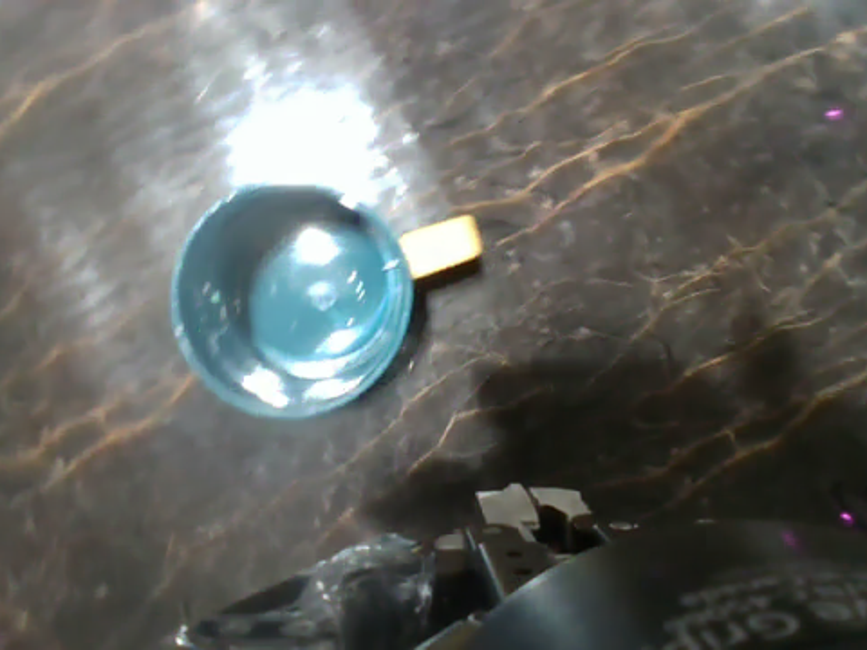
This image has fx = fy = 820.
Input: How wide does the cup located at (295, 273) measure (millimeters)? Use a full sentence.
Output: To grasp the cup located at (295, 273), the gripper must open about 100 mm.
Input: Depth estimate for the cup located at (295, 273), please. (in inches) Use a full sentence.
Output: The cup located at (295, 273) is at a depth of 14.6 in.
